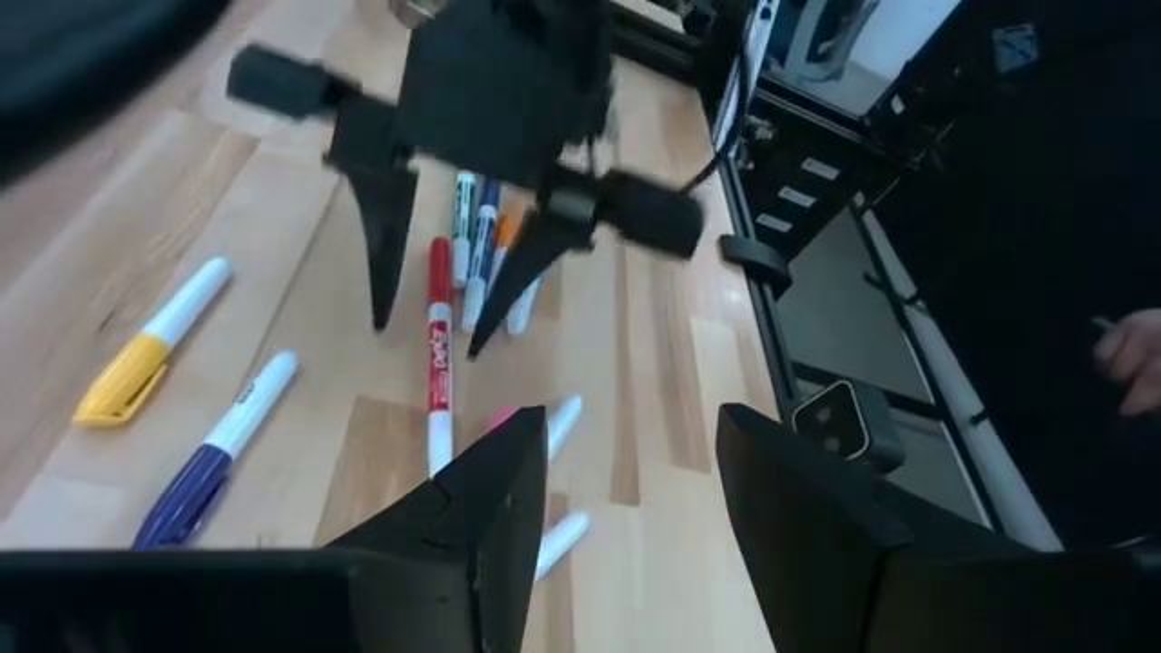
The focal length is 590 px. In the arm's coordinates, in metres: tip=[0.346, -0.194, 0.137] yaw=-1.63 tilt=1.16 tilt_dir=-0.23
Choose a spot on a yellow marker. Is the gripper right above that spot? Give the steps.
Yellow marker: at (122, 387)
Going straight down, the gripper lands: below the picture
Gap right in the picture ≈ -0.137 m
Gap up in the picture ≈ 0.067 m
Picture right, in the arm's axes = (cos(yaw), sin(yaw)) = (cos(-1.63), sin(-1.63)) = (-0.059, -0.998)
Picture up, in the arm's axes = (-sin(yaw), cos(yaw)) = (0.998, -0.059)
Move = gap right × picture right + gap up × picture up = -0.137 × (-0.059, -0.998) + 0.067 × (0.998, -0.059) = (0.075, 0.133) m
Goal = tip + move = (0.346, -0.194) + (0.075, 0.133) = (0.421, -0.061) m
Length of the move = √(0.075² + 0.133²) = 0.153 m
Lined up (within 0.02 m)? 0.153 ≥ 0.02, so no
